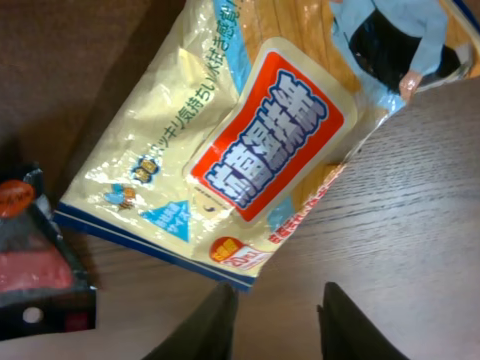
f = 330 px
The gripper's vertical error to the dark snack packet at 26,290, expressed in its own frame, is 7.8 cm down.
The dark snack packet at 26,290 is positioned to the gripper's left.
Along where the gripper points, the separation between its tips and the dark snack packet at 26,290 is 8.3 cm.
